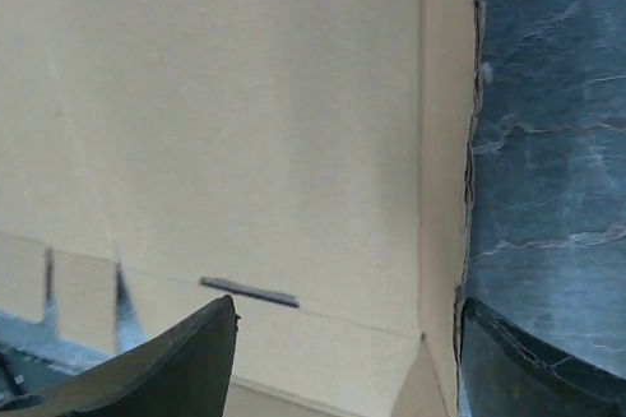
Which way should I jog the tool to line it up with the cardboard seen at (246, 115), left or right?
left
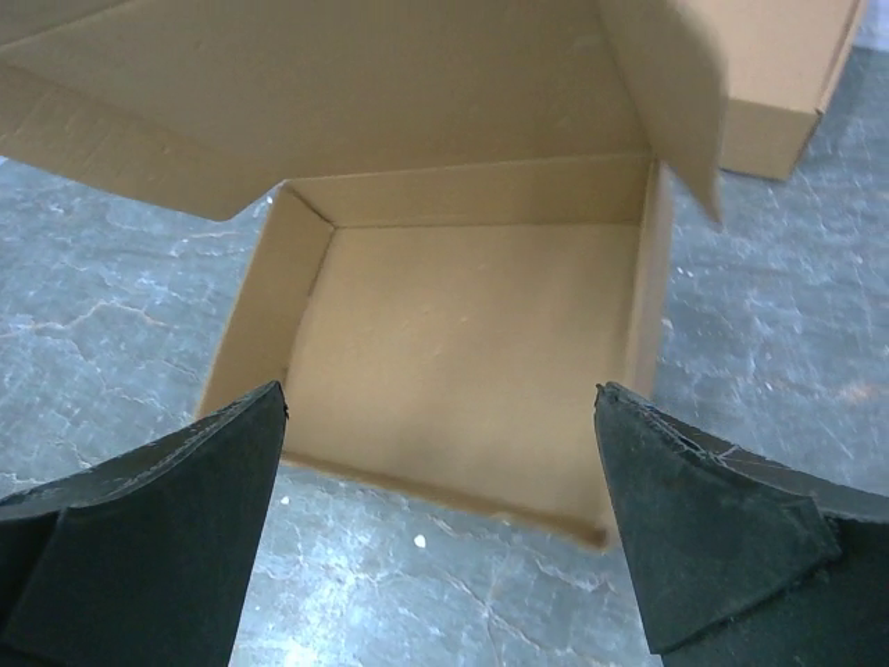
Which way should I jog the tool to line it up with the box seen at (461, 264), left or right?
right
